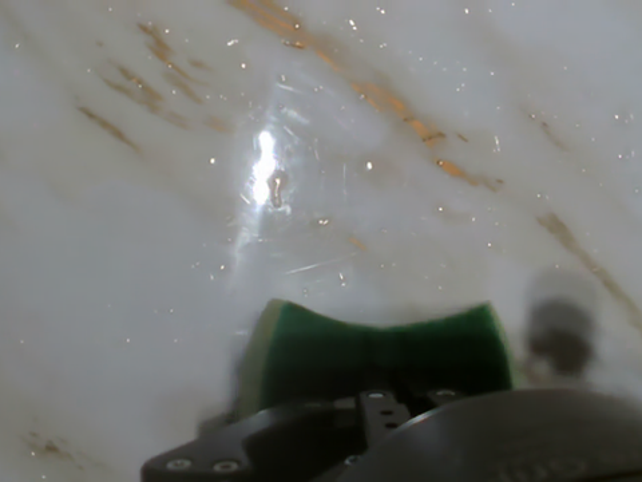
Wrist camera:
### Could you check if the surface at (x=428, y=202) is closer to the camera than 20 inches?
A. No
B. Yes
B

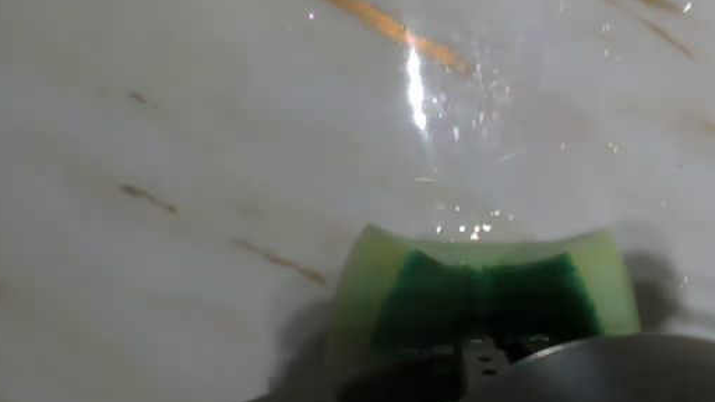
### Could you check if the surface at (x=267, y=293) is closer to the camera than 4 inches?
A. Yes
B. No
B

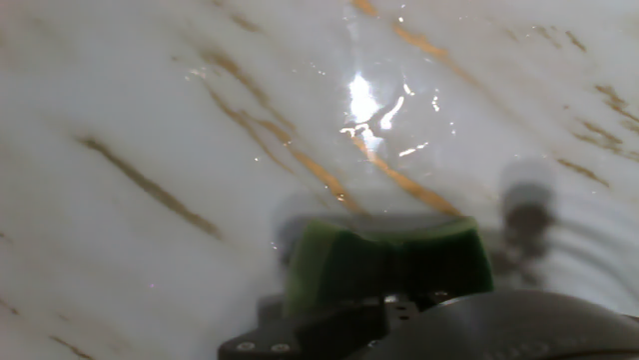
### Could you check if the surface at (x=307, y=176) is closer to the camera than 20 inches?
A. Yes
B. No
A

